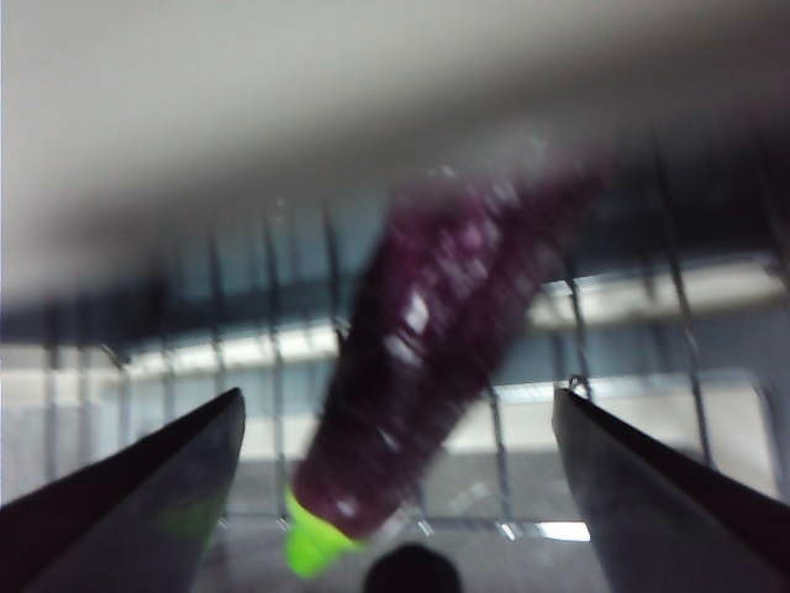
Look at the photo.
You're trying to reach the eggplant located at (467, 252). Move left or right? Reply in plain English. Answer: To line up with the eggplant located at (467, 252), the gripper must shift right.
